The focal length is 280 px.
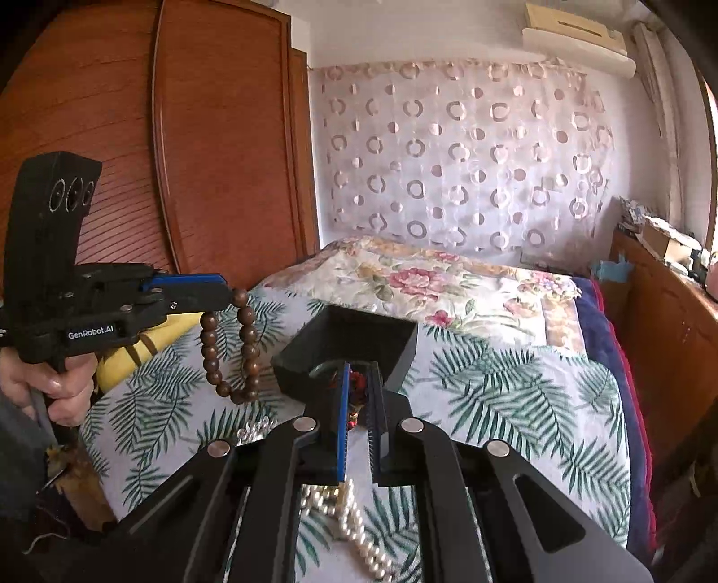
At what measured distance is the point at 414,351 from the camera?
341mm

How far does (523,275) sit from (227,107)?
4.973 feet

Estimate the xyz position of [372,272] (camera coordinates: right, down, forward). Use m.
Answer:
(0.065, -0.136, 1.252)

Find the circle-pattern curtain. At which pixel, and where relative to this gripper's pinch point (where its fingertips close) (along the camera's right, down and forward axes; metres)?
[458, 156], offset (0.713, -1.071, 1.547)

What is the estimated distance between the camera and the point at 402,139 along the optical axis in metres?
1.78

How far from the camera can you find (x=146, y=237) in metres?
0.72

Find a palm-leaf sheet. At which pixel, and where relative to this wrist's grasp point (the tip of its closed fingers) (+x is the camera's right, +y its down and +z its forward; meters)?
(515, 390), offset (0.188, 0.070, 0.152)

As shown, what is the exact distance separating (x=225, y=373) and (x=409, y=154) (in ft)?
6.51

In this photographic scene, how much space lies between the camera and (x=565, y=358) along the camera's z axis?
30.7cm

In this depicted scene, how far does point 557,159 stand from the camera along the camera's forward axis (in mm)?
1329

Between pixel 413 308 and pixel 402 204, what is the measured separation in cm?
133.9

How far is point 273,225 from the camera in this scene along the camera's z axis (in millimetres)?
1253

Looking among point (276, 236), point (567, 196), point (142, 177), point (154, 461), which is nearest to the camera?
point (154, 461)

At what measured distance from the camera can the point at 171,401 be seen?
0.29 metres

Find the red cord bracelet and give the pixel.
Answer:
(356, 385)

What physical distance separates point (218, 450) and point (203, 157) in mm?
1084

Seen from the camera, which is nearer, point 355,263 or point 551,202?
point 355,263

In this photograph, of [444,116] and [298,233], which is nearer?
[298,233]

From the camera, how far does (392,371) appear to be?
25.9 centimetres

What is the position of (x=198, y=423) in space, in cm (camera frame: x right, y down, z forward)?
(-18.9, 14.4, 26.7)
